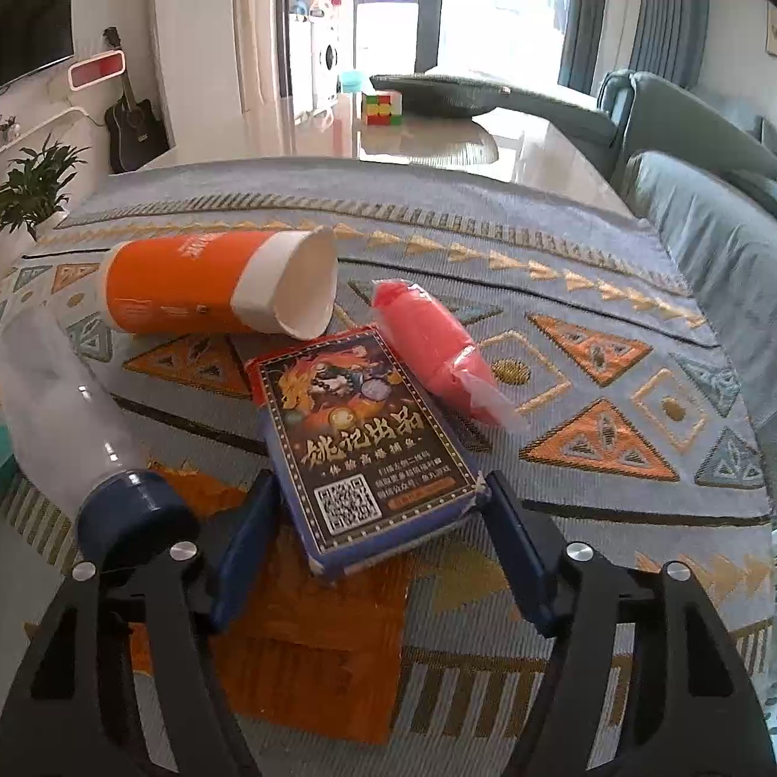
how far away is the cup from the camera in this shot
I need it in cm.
Approx. 12.2 centimetres
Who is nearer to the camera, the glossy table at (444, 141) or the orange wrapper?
The orange wrapper
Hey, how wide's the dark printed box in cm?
Approx. 5.4 centimetres
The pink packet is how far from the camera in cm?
Approx. 12.1 centimetres
